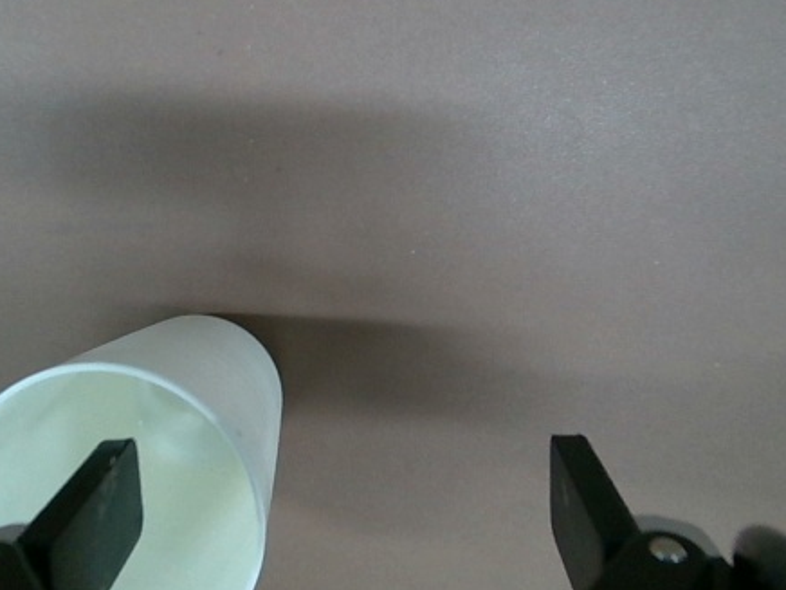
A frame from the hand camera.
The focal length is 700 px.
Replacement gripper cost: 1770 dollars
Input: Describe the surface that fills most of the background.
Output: It is a plain, smooth, greyish-brown surface with a few tiny light specks.
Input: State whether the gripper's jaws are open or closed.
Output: Open, spread wide apart
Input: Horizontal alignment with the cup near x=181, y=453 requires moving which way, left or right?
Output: The side of the gripper that the cup near x=181, y=453 is on is the left.
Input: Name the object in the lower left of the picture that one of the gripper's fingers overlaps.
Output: A white cup
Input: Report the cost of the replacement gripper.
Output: The replacement gripper costs 1770 dollars.
